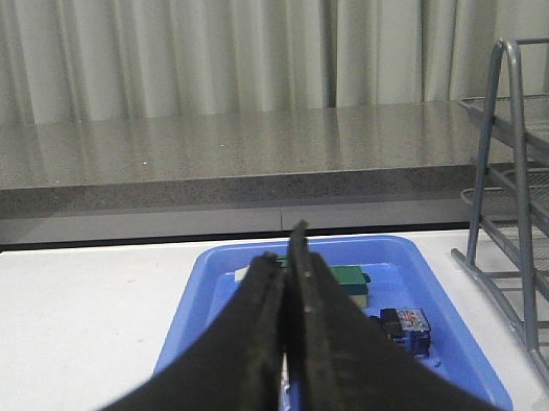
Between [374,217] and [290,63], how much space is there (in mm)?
748

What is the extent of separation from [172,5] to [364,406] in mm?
1392

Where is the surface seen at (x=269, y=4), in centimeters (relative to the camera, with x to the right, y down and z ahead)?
(-1.2, -51.7, 129.0)

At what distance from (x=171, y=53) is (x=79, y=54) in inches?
9.10

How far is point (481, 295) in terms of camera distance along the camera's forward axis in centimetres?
56.2

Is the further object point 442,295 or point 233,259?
point 233,259

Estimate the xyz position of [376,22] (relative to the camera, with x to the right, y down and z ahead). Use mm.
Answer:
(262, -472, 1288)

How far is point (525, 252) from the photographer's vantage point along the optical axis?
42.8 cm

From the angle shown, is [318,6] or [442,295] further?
[318,6]

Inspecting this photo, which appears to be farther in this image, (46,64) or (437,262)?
(46,64)

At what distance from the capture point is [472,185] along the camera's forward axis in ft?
2.35

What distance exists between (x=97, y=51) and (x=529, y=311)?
120.8 cm

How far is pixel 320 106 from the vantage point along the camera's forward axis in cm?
136.5

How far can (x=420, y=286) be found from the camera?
1.763 ft

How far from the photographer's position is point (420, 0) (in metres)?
1.27

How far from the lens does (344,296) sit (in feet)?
0.32

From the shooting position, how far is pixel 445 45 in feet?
4.24
